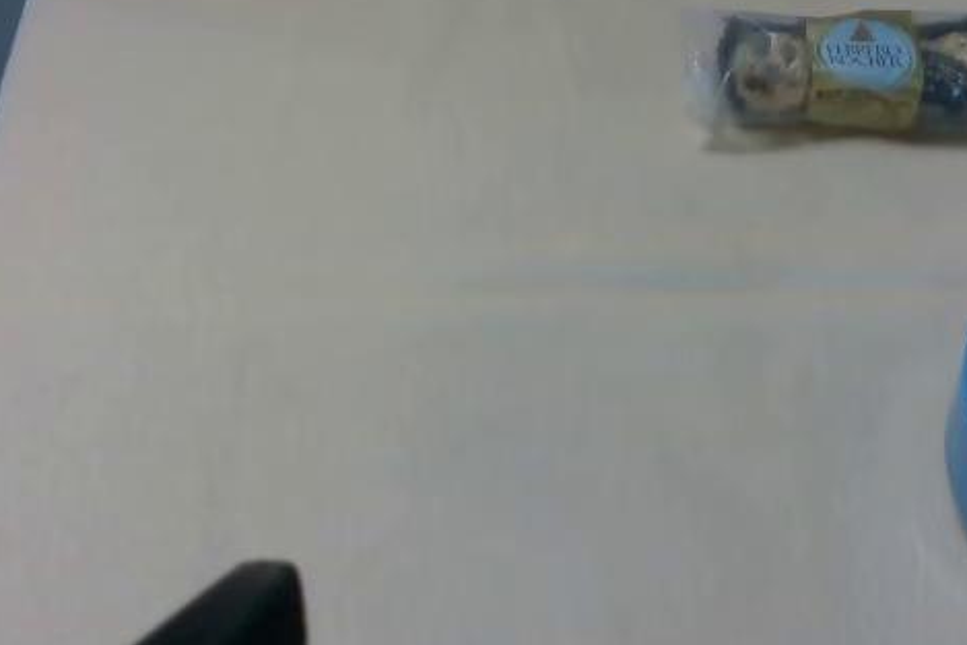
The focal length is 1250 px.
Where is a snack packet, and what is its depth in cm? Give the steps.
Pixel: (924, 75)
Opposite edges: (860, 129), (865, 12)
Size in the image = √((865 − 860)² + (129 − 12)²) = 117 px
Real size ≈ 4.1 cm
Distance from the camera = focal length × real size / size in the image = 1250 × 4.1 / 117 = 43.8 cm
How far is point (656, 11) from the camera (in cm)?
51.5
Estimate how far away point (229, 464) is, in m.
0.384
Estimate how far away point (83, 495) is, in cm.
37.6
